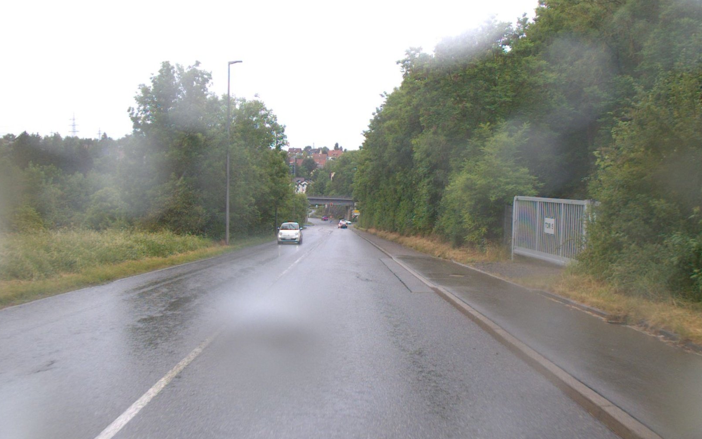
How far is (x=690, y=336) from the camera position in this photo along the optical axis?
9.08 metres

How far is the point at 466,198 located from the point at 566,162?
62.3 feet

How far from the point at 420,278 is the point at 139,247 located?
403 inches

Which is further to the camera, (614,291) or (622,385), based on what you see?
(614,291)

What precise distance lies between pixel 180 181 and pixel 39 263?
74.0ft

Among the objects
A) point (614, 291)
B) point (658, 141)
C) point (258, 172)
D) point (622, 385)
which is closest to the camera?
point (622, 385)

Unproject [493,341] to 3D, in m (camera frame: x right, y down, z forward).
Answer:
(1.82, 1.48, 8.99)

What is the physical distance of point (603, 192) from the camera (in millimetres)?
15896

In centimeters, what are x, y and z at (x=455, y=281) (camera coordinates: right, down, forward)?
(261, 147, 1748)

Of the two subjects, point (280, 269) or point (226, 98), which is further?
point (226, 98)

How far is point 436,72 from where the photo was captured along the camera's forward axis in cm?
3328

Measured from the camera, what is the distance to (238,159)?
40.1 metres

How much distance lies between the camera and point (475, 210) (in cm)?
2871

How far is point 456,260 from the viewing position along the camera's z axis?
90.2ft

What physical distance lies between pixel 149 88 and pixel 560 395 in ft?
124

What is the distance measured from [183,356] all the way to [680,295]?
8332 millimetres

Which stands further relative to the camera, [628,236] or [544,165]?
[544,165]

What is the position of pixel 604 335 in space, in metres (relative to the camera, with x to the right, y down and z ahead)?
(3.39, 1.47, 9.40)

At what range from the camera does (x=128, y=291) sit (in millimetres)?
15166

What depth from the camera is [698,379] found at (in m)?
6.80

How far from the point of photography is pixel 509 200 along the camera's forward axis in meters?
27.7

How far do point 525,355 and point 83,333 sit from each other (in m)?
5.73

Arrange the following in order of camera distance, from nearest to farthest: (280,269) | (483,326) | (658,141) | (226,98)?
(483,326) < (658,141) < (280,269) < (226,98)
